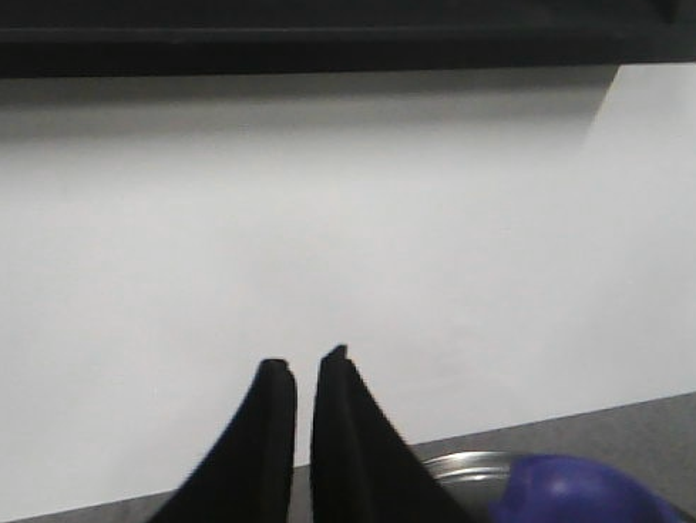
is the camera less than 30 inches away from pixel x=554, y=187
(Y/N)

Y

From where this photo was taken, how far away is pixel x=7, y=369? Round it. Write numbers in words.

Sixteen inches

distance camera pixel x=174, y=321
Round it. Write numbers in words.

Seventeen inches

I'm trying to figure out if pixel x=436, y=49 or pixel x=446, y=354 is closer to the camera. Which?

Pixel x=436, y=49

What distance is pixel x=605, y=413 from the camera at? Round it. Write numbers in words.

Twenty-three inches

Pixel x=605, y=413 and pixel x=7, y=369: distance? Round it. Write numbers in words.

Eighteen inches

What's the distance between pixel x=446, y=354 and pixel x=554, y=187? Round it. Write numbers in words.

Six inches

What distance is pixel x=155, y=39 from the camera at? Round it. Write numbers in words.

Twelve inches

